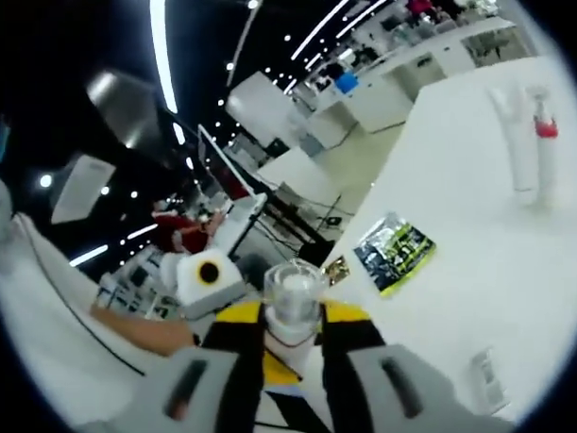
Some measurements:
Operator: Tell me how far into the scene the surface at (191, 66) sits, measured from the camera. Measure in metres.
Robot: About 2.216 m
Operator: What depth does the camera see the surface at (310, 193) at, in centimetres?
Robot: About 197.7 cm
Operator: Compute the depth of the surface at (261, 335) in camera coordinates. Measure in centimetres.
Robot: About 7.4 cm
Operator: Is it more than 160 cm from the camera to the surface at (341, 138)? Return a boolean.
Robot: True
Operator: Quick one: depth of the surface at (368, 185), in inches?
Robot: About 73.8 in
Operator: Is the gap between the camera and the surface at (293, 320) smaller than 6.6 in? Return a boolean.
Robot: True
